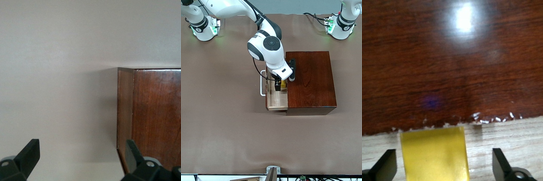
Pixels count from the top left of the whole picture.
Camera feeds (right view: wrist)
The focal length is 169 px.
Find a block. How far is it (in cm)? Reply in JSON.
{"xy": [435, 158], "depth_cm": 12.9}
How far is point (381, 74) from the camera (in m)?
0.089
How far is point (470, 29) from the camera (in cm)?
9.1
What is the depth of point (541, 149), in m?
0.186
